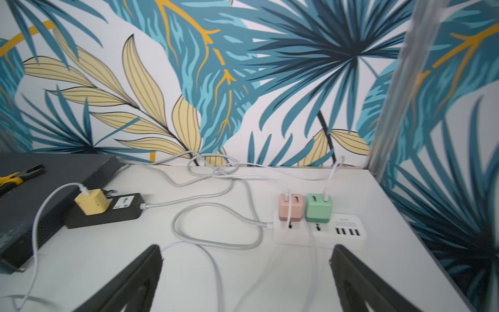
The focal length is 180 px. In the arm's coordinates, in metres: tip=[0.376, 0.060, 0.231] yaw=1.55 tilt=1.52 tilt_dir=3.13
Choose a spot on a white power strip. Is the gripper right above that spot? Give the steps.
White power strip: at (337, 232)
Spot straight below the gripper: below the image
Gap right in the image ≈ 0.150 m
Gap up in the image ≈ 0.149 m
Image right, in the arm's axes = (cos(yaw), sin(yaw)) = (cos(1.55), sin(1.55)) = (0.021, 1.000)
Image up, in the arm's axes = (-sin(yaw), cos(yaw)) = (-1.000, 0.021)
Move = gap right × image right + gap up × image up = 0.150 × (0.021, 1.000) + 0.149 × (-1.000, 0.021) = (-0.146, 0.153) m
Goal = tip + move = (0.376, 0.060) + (-0.146, 0.153) = (0.230, 0.213) m
Distance to move = √((-0.146)² + 0.153²) = 0.211 m
Lined up (within 0.02 m)? 0.211 ≥ 0.02, so no
